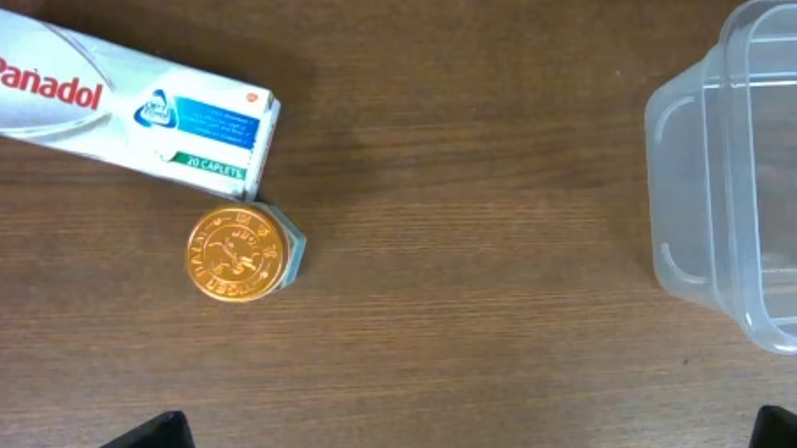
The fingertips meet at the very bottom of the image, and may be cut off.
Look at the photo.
1. By how much should the gripper move forward to bring its tips level with the small gold-lidded jar @ [243, 243]?
Options: 44.7 cm | 24.3 cm | 82.2 cm | 13.2 cm
13.2 cm
2. By how much should the gripper move forward to bring its tips level with the white box @ [64, 90]?
Options: 17.1 cm | 11.5 cm
17.1 cm
3. Find the gripper-frame vertical offset from the pointing axis to the white box @ [64, 90].
Options: up 2.3 cm | down 2.3 cm
up 2.3 cm
4. Looking at the image, does the white box @ [64, 90] sit to the right of the end effector?
Options: No | Yes
No
